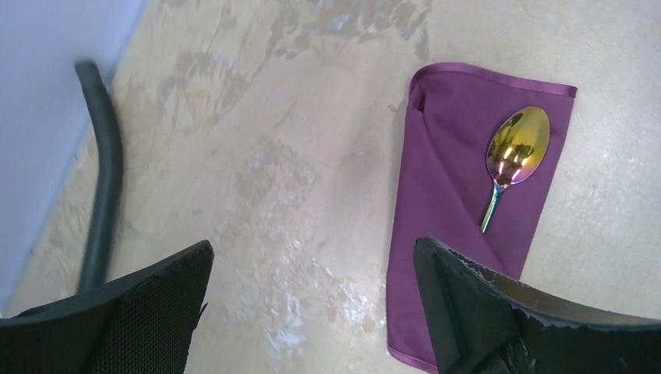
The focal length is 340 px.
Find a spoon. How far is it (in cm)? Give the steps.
Location: (519, 142)
Edges: (487, 150), (524, 179)
Apparent span = √((524 − 487)² + (179 − 150)²) = 47 px
Actual span ≈ 3.9 cm
Depth = focal length × actual span / apparent span = 340 × 3.9 / 47 = 28.2 cm
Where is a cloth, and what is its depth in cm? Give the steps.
Location: (464, 97)
Edges: (395, 207), (533, 236)
Apparent span = √((533 − 395)² + (236 − 207)²) = 141 px
Actual span ≈ 11.9 cm
Depth = focal length × actual span / apparent span = 340 × 11.9 / 141 = 28.7 cm
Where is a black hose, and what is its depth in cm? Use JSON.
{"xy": [97, 97], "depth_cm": 38.8}
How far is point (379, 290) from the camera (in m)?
0.318
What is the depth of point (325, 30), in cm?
34.5
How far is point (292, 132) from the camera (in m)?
0.348
